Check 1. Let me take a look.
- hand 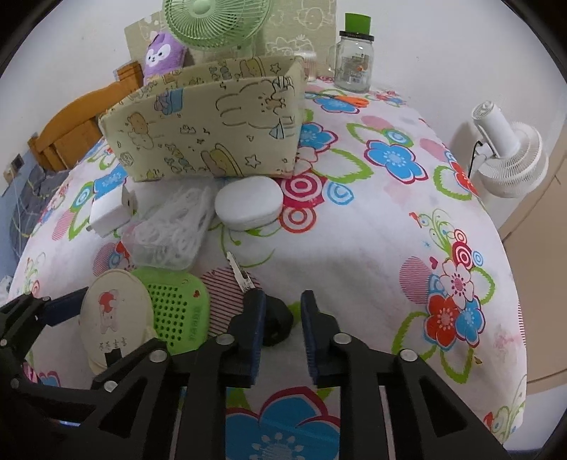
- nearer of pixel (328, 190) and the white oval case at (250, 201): the white oval case at (250, 201)
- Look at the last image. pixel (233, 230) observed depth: 172mm
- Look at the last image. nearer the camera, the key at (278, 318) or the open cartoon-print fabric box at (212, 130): the key
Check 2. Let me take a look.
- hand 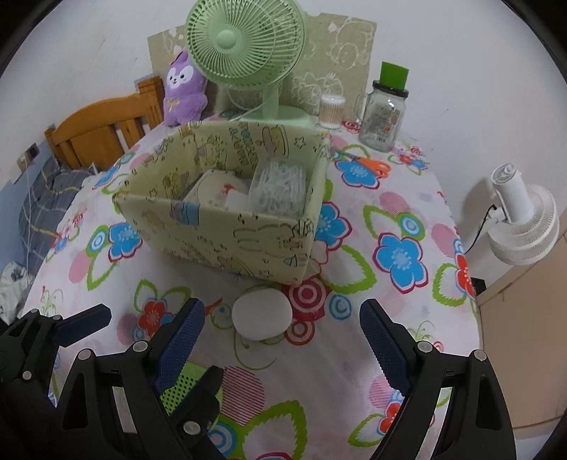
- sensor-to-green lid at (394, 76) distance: 268mm
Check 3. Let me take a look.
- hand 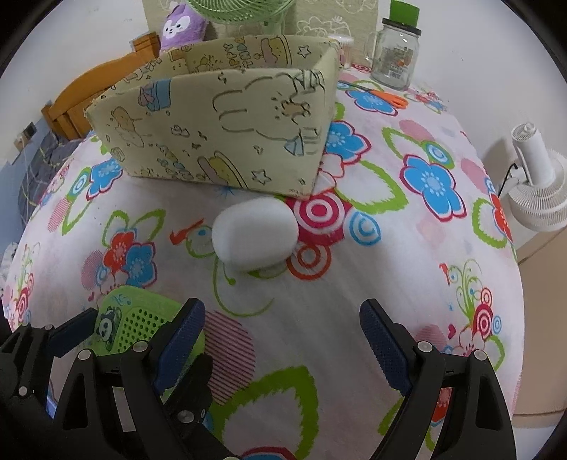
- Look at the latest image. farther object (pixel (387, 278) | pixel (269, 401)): pixel (387, 278)
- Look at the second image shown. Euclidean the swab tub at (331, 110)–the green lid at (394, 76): 167mm
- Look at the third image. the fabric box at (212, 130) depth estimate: 115mm
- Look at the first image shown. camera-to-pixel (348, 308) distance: 134mm
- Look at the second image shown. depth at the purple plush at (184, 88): 392mm
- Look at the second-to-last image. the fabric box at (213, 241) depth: 179mm
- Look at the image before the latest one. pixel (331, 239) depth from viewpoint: 261mm
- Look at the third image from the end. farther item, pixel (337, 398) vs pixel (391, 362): pixel (337, 398)
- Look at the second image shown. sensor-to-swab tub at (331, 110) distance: 407mm
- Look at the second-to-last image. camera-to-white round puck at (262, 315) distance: 190mm
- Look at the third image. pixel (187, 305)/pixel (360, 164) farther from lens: pixel (360, 164)
